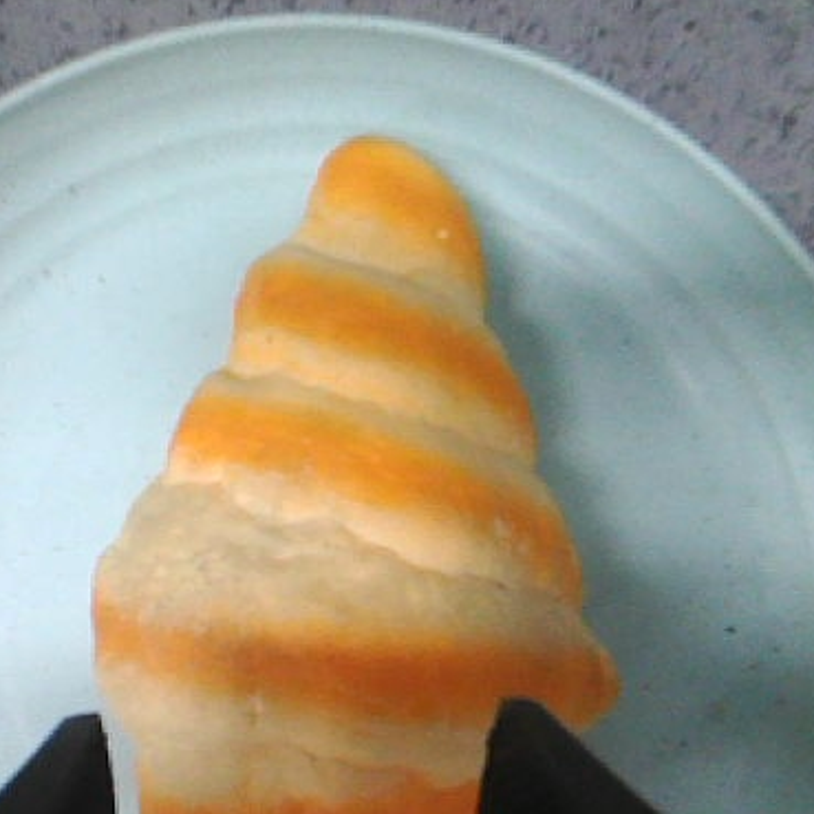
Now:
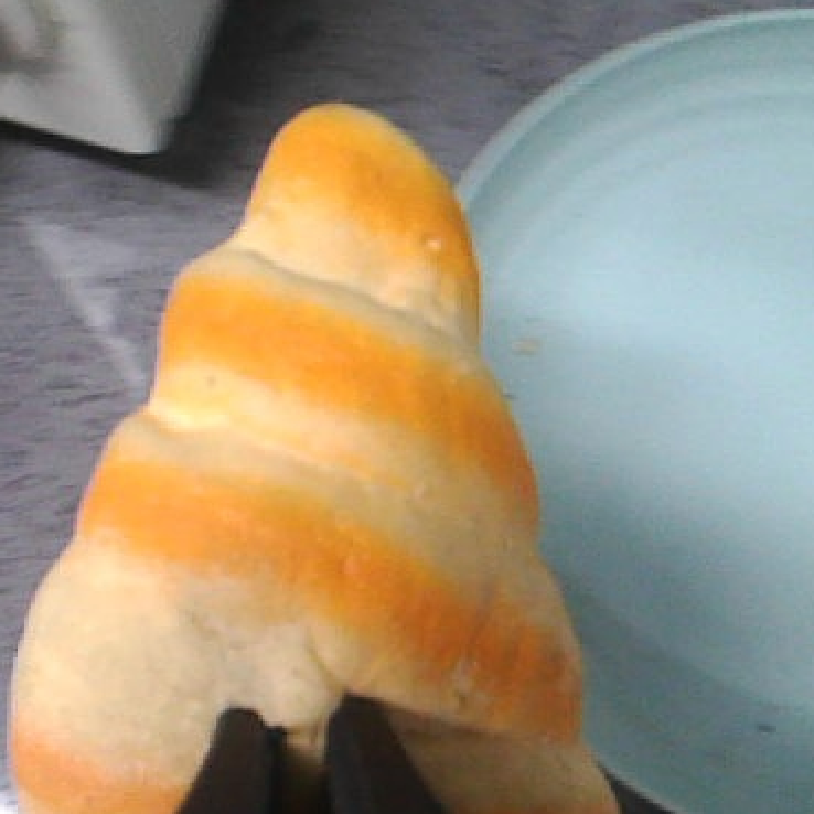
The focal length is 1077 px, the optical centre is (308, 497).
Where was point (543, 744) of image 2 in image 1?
moved
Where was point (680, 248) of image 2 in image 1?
[85, 414]
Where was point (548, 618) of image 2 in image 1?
moved
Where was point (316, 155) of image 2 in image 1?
moved
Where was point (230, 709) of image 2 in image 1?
moved
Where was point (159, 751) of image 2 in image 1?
moved
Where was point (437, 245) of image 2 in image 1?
moved
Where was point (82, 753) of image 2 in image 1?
moved
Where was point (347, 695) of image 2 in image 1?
moved
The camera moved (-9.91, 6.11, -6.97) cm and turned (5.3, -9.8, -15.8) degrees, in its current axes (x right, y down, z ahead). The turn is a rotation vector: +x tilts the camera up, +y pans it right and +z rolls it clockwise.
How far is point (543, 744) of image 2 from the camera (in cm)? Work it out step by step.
Same point in image 1: it moved, so can't triangulate
Depth by eye ~ 12.2 cm
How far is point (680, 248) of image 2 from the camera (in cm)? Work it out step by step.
Same point in image 1: (85, 414)
Lens distortion: small
With the camera's turn undone = (85, 414) rotated by (-5.3, 9.8, 15.8) degrees = (287, 482)
Disparity in x = 287 - 680 = -393 px
Pixels from centre = 287 - 308 = -21 px
Depth = (focal length * move right - pixels from centre * move ahead) / disparity = (1077 * (-9.91) - (-21) * (-6.97)) / (-393) = (-10673.07 - 146.37) / (-393) = -10819.44 / (-393) = 27.5 cm
